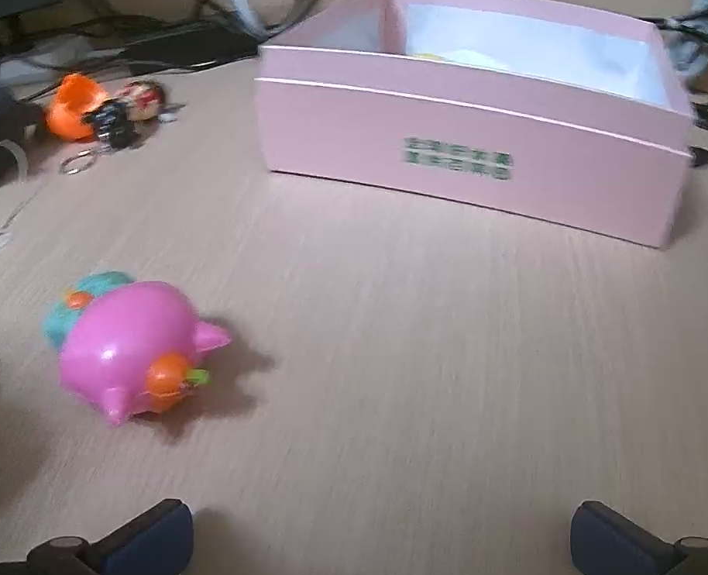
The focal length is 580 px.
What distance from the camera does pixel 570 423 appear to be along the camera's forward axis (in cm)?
17.0

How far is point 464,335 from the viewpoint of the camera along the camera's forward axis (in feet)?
0.660

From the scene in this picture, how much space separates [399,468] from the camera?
160 mm

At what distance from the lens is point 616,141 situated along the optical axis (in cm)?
21.9

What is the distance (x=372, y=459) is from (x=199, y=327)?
66 mm

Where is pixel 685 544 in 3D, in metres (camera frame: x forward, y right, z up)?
(0.080, 0.057, -0.042)

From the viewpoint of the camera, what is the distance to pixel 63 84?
1.146ft

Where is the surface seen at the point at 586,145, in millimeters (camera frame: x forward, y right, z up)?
(224, 96, 62)

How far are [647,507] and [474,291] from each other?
0.341 ft

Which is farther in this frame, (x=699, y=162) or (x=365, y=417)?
(x=699, y=162)

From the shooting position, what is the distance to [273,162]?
289mm

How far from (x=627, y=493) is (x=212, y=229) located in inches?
7.85

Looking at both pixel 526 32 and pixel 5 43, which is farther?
pixel 5 43

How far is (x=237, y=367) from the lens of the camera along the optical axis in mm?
192

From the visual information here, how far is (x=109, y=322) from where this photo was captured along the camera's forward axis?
161 mm

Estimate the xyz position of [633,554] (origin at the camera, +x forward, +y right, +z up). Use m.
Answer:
(0.090, 0.052, -0.048)

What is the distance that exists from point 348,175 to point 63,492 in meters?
0.190

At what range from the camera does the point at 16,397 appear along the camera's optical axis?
18.5 cm

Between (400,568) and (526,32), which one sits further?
(526,32)

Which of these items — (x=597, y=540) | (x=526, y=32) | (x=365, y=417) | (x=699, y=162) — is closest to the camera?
(x=597, y=540)

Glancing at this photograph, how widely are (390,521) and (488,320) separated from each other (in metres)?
0.088

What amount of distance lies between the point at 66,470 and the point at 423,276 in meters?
0.148

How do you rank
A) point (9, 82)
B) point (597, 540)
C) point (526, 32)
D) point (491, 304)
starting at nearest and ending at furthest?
point (597, 540), point (491, 304), point (526, 32), point (9, 82)
